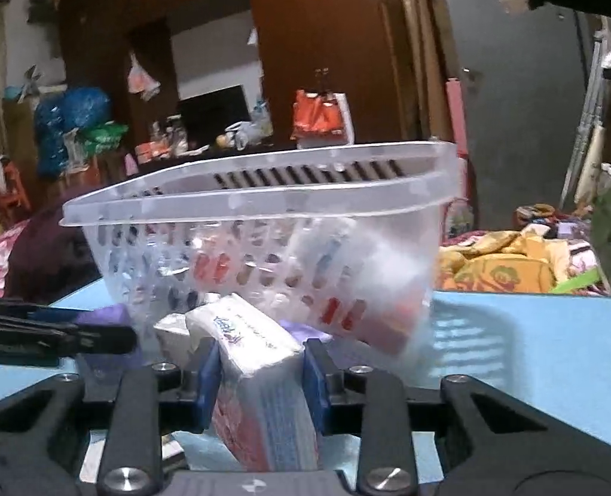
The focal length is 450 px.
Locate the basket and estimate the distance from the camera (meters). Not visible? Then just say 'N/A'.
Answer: (x=266, y=202), 0.23 meters
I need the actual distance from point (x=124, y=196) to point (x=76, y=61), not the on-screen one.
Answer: about 3.64 meters
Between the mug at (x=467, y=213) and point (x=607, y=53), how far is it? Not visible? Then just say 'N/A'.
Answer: N/A
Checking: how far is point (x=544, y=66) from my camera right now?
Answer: about 2.14 meters
